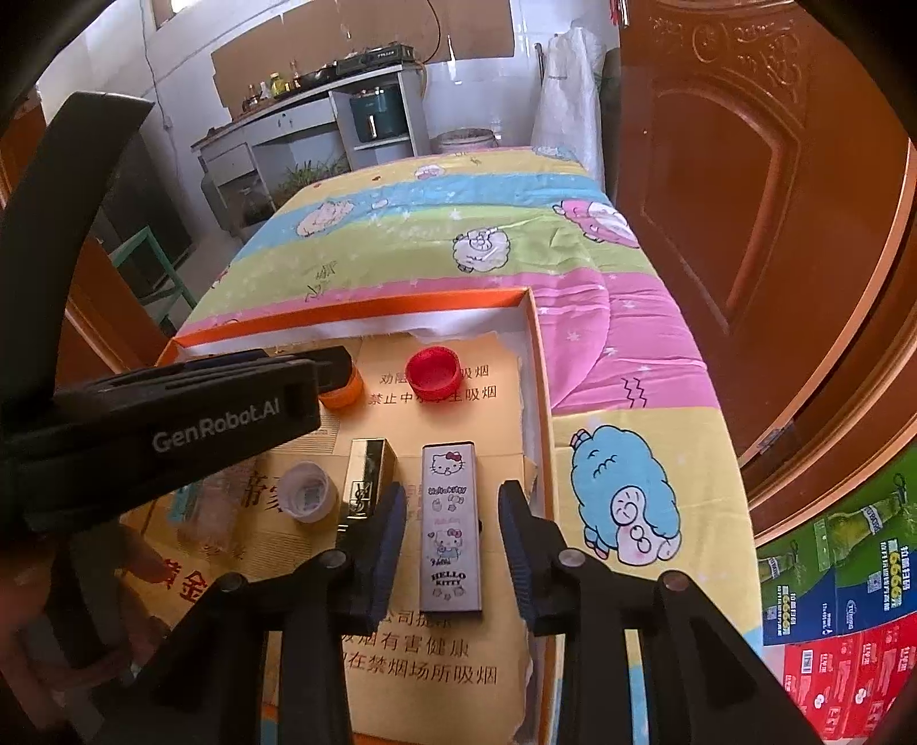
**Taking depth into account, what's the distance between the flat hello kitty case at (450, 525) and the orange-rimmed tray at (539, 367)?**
8.2 centimeters

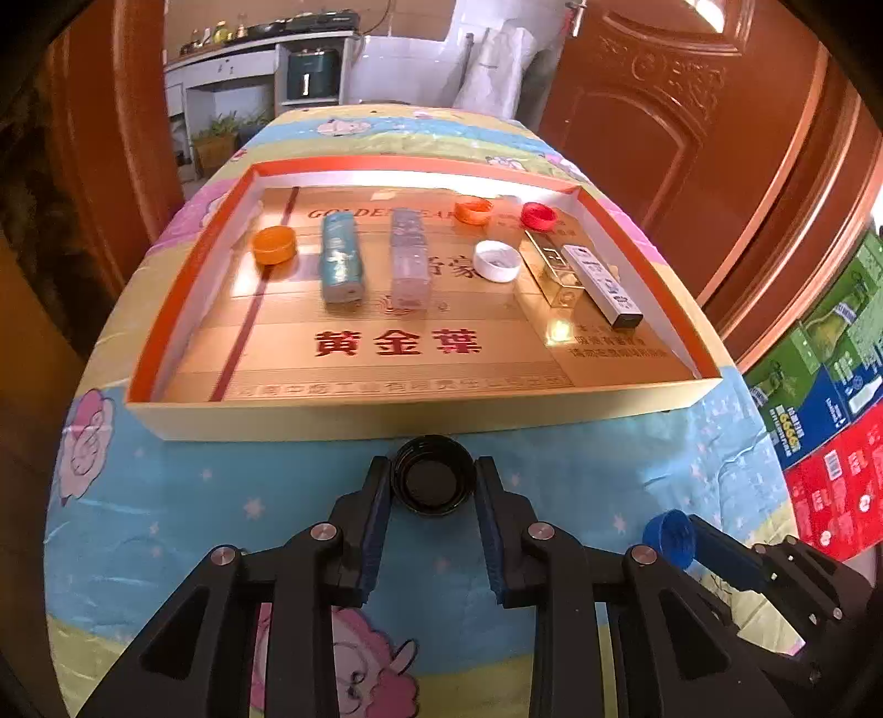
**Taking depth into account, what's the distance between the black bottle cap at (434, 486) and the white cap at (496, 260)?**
14.1 centimeters

